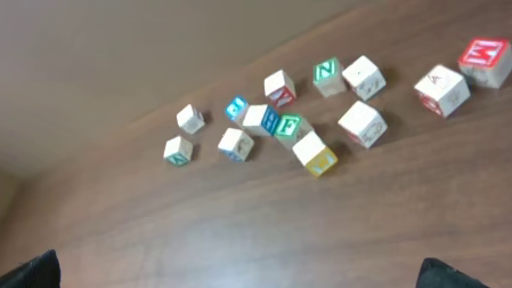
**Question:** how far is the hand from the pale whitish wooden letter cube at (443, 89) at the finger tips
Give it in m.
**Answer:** 0.306

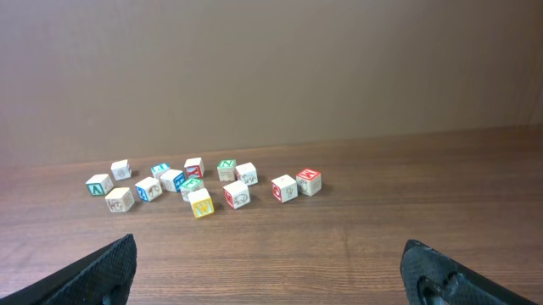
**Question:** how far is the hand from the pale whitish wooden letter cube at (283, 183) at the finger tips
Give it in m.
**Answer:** 0.340

